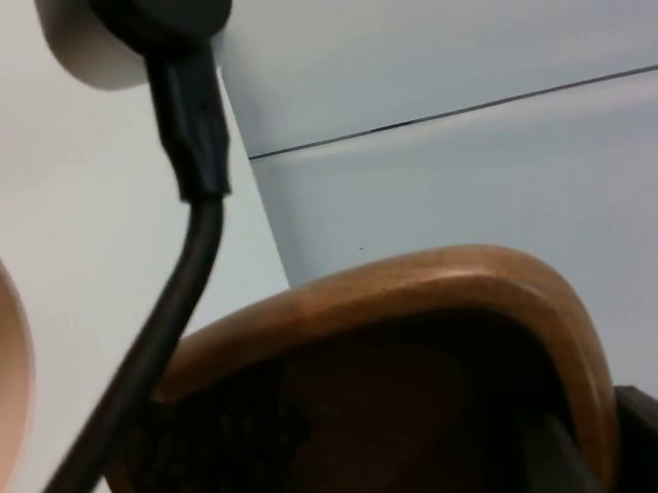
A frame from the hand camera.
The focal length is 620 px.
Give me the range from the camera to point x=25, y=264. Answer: 40.6 centimetres.
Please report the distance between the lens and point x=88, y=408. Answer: 43.6 centimetres.
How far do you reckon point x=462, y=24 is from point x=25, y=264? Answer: 36.2 centimetres.
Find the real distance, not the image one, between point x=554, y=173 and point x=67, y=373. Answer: 39.3 centimetres.
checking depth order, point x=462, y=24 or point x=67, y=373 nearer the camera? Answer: Point x=67, y=373.
